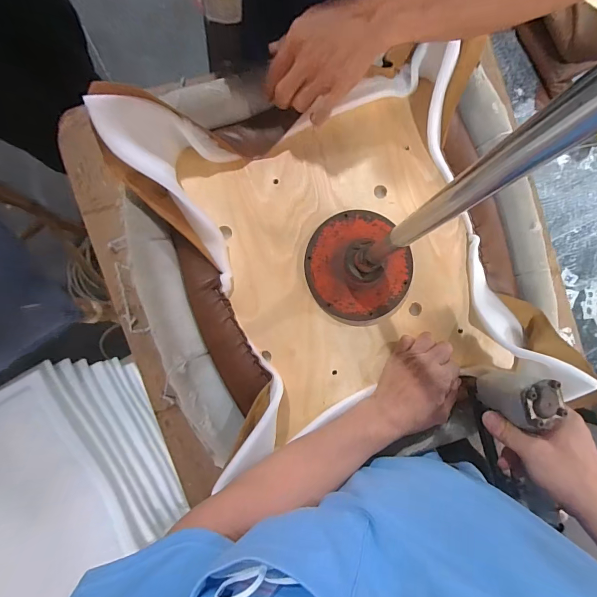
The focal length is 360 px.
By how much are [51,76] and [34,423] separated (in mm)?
847

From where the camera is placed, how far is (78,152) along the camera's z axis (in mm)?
536

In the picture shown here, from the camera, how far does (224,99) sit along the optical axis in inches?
18.82

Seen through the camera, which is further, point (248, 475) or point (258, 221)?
point (258, 221)

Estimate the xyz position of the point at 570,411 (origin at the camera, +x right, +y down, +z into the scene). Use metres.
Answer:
(0.288, 0.120, 0.342)

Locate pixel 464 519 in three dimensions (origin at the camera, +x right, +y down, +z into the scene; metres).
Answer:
(0.135, 0.179, 0.264)

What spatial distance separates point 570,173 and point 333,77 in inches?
31.73

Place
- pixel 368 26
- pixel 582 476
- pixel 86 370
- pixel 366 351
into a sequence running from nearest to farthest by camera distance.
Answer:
pixel 582 476, pixel 368 26, pixel 366 351, pixel 86 370

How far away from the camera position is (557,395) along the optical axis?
0.338 metres

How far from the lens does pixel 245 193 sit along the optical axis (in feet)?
1.618

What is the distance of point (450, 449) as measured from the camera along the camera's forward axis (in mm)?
541

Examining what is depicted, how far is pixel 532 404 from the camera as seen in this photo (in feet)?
1.101

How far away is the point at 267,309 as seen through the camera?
1.569 ft

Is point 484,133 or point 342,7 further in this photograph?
point 484,133

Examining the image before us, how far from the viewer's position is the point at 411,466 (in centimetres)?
41.2

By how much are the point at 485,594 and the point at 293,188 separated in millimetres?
457

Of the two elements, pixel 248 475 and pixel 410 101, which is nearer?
pixel 248 475

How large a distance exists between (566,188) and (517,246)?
0.568 m

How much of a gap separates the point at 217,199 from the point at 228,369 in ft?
0.733

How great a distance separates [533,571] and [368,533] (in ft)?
0.341

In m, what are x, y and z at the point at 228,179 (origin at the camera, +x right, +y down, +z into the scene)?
(-0.089, -0.154, 0.495)

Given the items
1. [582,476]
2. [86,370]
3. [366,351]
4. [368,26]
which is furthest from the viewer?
[86,370]

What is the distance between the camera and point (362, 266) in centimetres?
43.4
